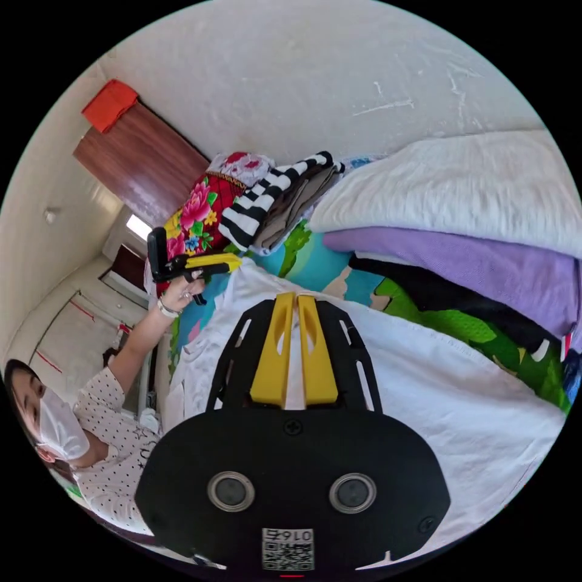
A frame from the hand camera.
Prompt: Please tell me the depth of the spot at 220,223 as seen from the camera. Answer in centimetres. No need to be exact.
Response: 63

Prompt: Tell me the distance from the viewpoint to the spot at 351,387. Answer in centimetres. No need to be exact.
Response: 6

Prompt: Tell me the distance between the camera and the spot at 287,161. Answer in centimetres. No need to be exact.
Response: 66

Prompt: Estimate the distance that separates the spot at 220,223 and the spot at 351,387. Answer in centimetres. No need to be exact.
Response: 73

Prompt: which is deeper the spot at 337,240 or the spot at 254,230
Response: spot at 254,230

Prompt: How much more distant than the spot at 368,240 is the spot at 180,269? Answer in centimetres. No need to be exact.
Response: 10

